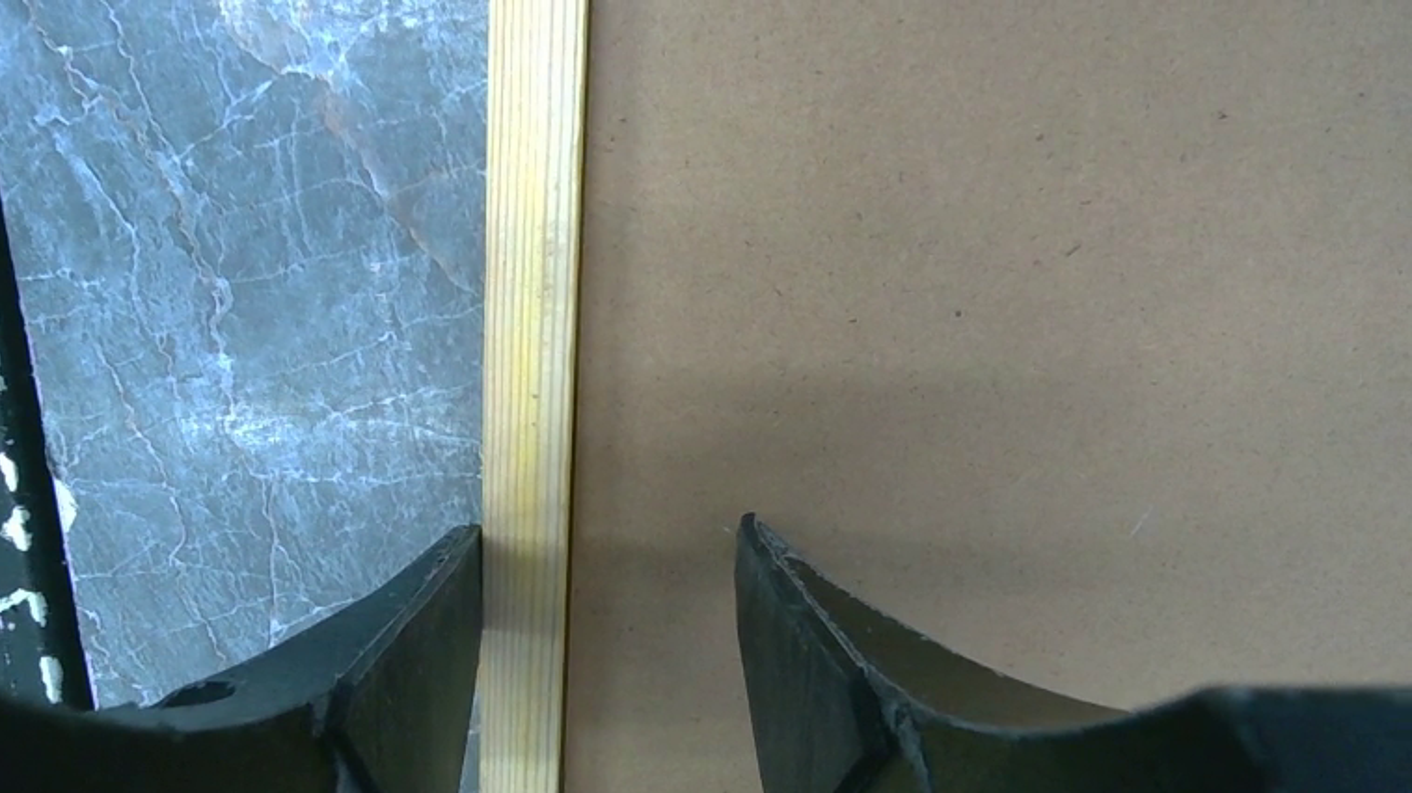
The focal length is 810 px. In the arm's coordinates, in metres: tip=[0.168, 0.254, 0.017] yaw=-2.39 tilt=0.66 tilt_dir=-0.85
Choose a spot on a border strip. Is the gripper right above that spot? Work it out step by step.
Border strip: pixel (520, 382)
Going straight down, the gripper lands at: (609, 532)
Offset right in the picture: about -0.015 m
Offset up in the picture: about 0.031 m
Picture right, in the arm's axes = (cos(yaw), sin(yaw)) = (cos(-2.39), sin(-2.39)) = (-0.731, -0.683)
Picture up, in the arm's axes = (-sin(yaw), cos(yaw)) = (0.683, -0.731)
Move = offset right * picture right + offset up * picture up = -0.015 * (-0.731, -0.683) + 0.031 * (0.683, -0.731) = (0.032, -0.012) m
Target = tip + move = (0.168, 0.254) + (0.032, -0.012) = (0.200, 0.242) m
Distance to move = sqrt(0.032^2 + (-0.012)^2) = 0.034 m
Lined up (within 0.02 m)? 0.034 >= 0.02, so no
